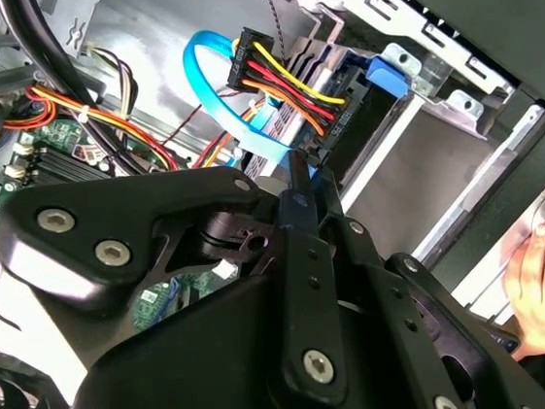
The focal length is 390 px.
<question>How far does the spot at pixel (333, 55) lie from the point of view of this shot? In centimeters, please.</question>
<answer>about 17.1 centimeters</answer>
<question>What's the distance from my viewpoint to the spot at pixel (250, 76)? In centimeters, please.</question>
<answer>about 15.4 centimeters</answer>
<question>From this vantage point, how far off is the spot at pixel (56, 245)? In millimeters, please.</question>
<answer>about 66 millimeters</answer>
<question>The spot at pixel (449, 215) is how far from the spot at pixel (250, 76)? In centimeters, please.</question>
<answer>about 10.6 centimeters</answer>
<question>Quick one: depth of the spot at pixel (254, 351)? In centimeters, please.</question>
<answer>about 7.1 centimeters</answer>
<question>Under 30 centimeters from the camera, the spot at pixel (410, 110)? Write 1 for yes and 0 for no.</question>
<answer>1</answer>
